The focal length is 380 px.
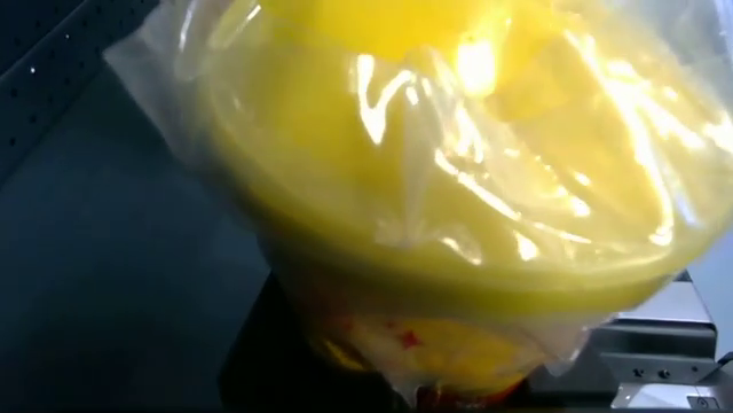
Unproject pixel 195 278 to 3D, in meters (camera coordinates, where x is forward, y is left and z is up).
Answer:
(0.236, 0.106, -0.040)

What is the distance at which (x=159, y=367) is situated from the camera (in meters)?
0.207

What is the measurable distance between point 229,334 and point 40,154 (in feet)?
0.704

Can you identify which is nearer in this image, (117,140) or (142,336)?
(142,336)

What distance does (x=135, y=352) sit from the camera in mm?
209

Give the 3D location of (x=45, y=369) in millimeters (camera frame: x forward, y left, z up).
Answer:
(201, 169, -82)

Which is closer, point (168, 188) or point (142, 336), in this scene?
point (142, 336)

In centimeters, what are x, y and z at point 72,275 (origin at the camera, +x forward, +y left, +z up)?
(23.1, 17.8, -3.7)

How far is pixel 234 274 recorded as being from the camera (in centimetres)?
24.1

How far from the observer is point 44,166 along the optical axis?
280 millimetres

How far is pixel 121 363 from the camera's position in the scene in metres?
0.206

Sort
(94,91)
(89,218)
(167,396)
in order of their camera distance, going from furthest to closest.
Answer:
(94,91) > (89,218) > (167,396)

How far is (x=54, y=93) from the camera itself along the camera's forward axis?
0.309 m

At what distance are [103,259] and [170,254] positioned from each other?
4.0 cm

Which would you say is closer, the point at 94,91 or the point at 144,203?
the point at 144,203

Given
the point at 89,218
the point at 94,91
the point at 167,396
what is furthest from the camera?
the point at 94,91

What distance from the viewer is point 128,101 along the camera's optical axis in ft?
1.082

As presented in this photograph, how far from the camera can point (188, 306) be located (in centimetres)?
22.6

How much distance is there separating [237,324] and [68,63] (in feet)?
0.920

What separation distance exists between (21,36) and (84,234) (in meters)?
0.161

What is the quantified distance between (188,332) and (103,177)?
144 millimetres

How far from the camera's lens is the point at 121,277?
0.763ft

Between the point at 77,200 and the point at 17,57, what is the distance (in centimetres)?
11.7
